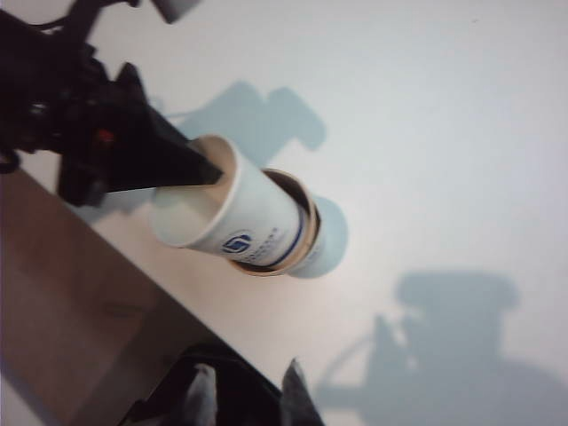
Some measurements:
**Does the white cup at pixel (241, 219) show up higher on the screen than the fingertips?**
yes

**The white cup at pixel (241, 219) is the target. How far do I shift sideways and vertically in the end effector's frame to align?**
2.0 centimeters left, 3.9 centimeters down

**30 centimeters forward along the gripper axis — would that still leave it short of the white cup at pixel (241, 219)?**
no

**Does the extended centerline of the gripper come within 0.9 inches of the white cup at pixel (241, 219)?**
no

